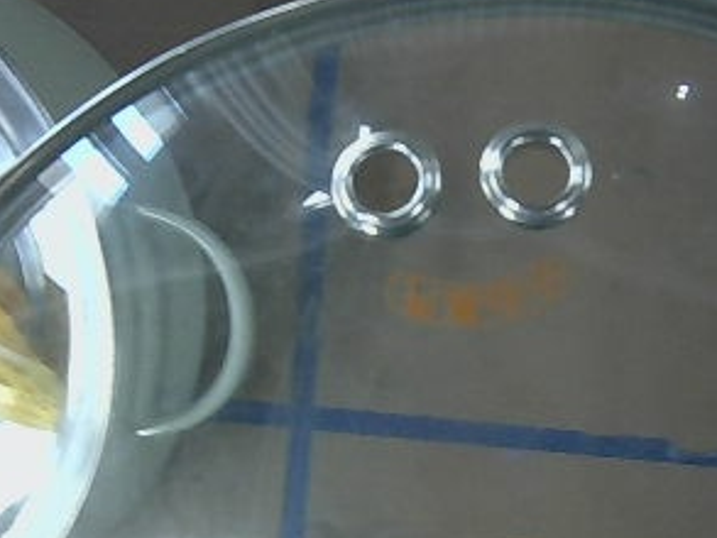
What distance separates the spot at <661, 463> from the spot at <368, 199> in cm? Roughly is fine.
The distance is about 22 centimeters.
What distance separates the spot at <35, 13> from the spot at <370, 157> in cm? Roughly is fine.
The distance is about 22 centimeters.
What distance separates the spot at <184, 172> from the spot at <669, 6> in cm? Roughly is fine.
The distance is about 9 centimeters.
